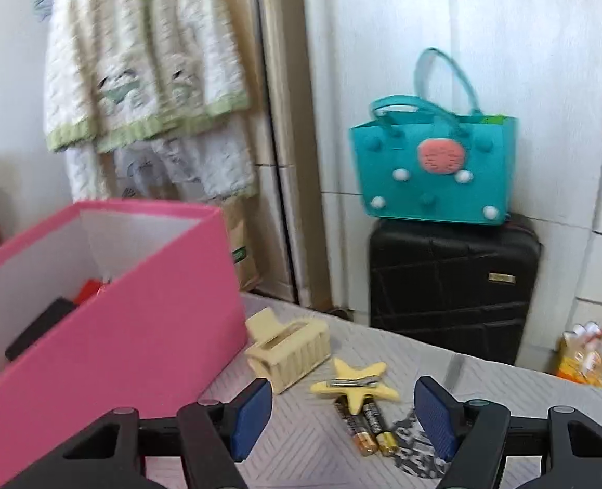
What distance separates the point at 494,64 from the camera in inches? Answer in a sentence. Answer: The distance from the camera to the point at 494,64 is 27.6 inches.
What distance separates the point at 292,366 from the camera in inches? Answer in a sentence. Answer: The distance from the camera to the point at 292,366 is 9.8 inches.
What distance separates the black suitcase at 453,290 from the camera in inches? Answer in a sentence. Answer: The distance from the camera to the black suitcase at 453,290 is 28.8 inches.
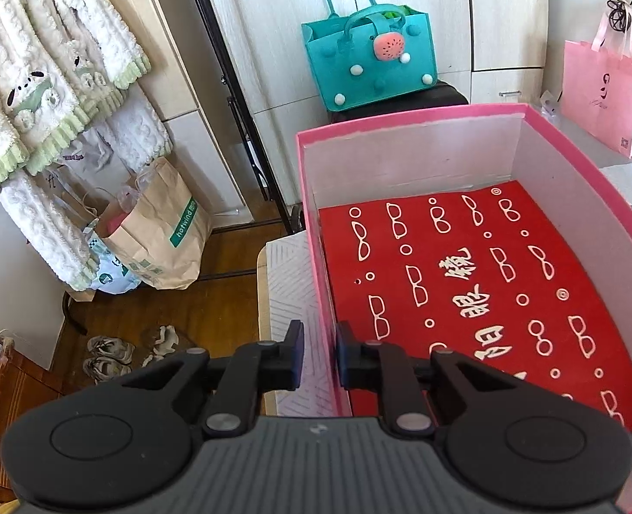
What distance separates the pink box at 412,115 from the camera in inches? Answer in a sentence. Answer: The distance from the camera to the pink box at 412,115 is 9.1 inches.
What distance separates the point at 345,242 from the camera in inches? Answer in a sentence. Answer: The distance from the camera to the point at 345,242 is 10.3 inches.
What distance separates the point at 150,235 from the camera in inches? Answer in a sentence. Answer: The distance from the camera to the point at 150,235 is 33.0 inches.
